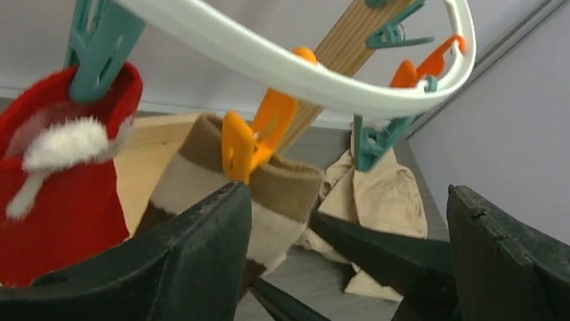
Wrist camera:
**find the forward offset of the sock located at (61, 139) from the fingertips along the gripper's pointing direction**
0.022 m.

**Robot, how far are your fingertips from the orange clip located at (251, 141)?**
0.056 m.

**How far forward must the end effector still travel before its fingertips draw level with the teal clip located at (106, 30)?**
0.046 m.

